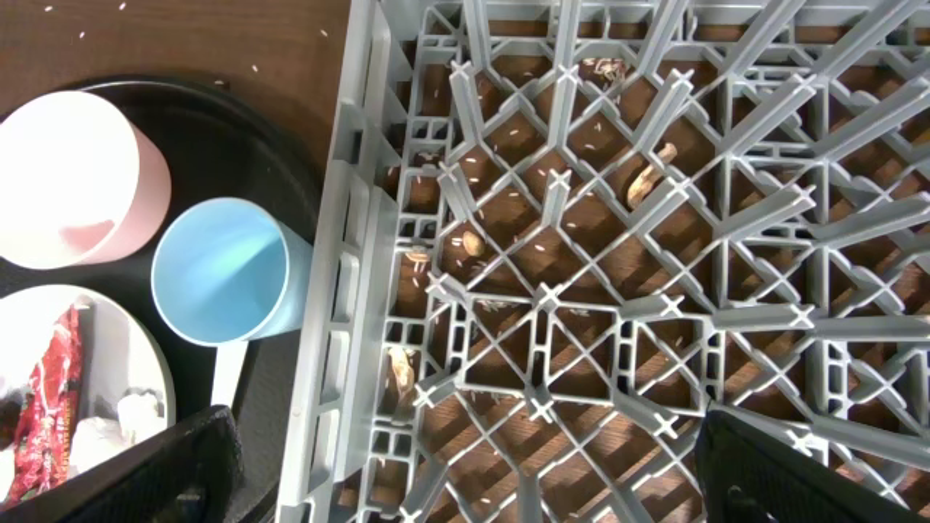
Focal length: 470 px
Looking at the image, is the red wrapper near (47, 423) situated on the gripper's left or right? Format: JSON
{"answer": "left"}

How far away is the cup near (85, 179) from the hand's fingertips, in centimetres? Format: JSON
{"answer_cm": 39.5}

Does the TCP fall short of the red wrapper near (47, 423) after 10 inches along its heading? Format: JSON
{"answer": false}

